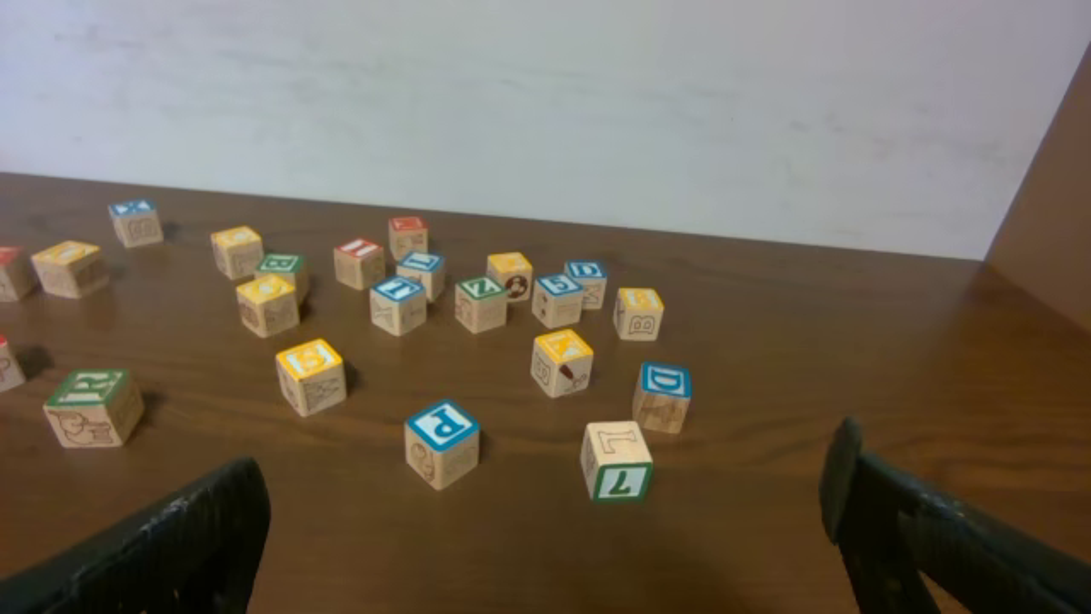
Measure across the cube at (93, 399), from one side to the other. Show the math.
True size ≈ 4.1 cm
Edge pixels: (93, 370), (93, 447)
Apparent size = 447 - 370 = 77 px
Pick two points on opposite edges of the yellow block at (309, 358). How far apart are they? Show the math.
True size ≈ 2.9 cm
Edge pixels: (285, 367), (333, 350)
Apparent size = sqrt((333 - 285)^2 + (367 - 350)^2) = 51 px
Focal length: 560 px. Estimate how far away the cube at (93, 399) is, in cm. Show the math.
Distance from the camera = focal length * true size / apparent size = 560 * 4.1 / 77 = 29.8 cm
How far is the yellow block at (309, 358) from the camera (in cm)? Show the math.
Distance from the camera = focal length * true size / apparent size = 560 * 2.9 / 51 = 31.8 cm
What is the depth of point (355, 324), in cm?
41.6
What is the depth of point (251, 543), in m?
0.084
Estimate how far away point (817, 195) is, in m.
0.618
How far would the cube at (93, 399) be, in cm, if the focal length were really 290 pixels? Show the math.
Distance from the camera = focal length * true size / apparent size = 290 * 4.1 / 77 = 15.4 cm
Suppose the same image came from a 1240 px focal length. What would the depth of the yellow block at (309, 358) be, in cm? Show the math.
Distance from the camera = focal length * true size / apparent size = 1240 * 2.9 / 51 = 70.5 cm
